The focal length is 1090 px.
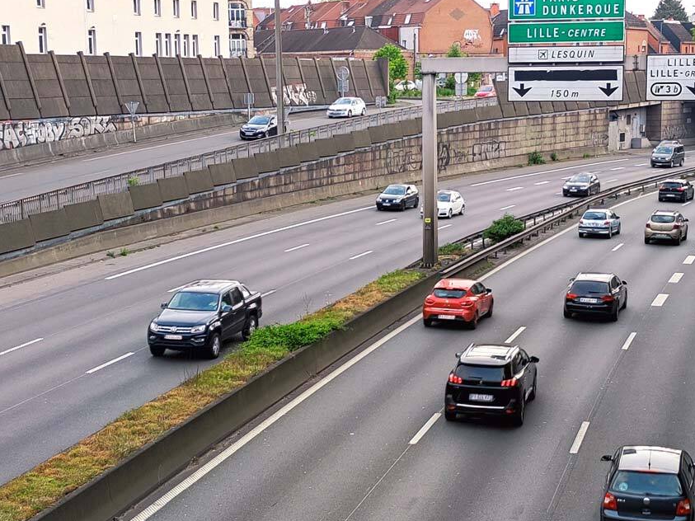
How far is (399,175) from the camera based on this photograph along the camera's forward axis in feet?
233

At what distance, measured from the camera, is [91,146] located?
68.9 m

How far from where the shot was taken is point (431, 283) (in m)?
37.1

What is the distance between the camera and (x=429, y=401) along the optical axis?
24.7m

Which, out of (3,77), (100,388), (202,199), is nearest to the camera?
(100,388)

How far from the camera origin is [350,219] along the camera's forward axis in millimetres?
56470

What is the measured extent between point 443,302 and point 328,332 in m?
5.49

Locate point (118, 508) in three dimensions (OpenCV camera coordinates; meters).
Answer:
(-3.75, 4.06, 18.00)

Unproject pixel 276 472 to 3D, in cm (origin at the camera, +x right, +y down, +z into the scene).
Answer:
(-130, 388, 2001)

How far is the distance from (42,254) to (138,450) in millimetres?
25374

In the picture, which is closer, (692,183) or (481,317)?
(481,317)

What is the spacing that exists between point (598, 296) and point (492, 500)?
15552 mm

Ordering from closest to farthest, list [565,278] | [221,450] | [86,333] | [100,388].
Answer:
[221,450], [100,388], [86,333], [565,278]

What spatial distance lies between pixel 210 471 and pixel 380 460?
10.4 feet

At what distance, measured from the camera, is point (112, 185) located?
1866 inches

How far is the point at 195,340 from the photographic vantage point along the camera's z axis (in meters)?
27.8

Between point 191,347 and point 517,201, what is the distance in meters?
37.8

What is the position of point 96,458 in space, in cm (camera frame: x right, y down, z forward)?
(-430, 339, 1884)

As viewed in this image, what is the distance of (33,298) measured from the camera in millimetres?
37054

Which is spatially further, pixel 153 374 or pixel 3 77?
pixel 3 77

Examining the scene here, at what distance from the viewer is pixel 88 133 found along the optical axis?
69.7 m

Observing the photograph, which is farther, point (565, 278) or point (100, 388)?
point (565, 278)

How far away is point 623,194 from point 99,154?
1248 inches
